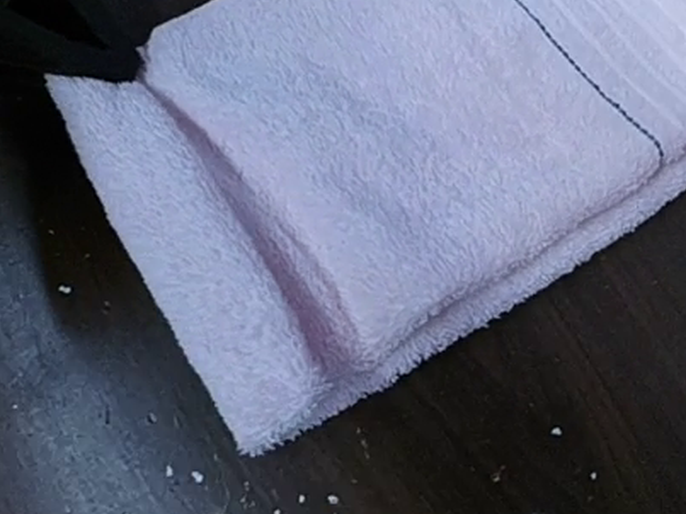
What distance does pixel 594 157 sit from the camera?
0.191 m

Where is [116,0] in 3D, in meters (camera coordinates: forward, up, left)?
(0.230, 0.114, 0.104)

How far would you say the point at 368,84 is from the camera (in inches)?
7.91

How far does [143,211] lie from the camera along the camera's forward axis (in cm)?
18.4

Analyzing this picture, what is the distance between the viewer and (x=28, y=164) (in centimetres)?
21.0

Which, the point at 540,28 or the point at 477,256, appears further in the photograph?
the point at 540,28

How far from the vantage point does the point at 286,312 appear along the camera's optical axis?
0.172 m

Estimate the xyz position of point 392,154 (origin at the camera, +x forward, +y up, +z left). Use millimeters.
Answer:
(192, 35, -17)

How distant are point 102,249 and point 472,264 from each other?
13.1 cm

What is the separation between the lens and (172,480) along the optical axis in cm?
17.9

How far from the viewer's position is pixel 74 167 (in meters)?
0.209

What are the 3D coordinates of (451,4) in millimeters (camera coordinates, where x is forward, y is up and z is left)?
(212, 101, -43)

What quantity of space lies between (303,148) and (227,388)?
8.3cm

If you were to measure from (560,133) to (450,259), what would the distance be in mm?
64

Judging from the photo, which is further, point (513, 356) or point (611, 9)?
point (611, 9)

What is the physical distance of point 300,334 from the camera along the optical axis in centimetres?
17.0

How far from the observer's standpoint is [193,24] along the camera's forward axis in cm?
21.2

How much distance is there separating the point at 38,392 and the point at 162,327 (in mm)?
55

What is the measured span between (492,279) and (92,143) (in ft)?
0.478

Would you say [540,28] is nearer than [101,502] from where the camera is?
No

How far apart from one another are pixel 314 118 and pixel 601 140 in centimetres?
10.4
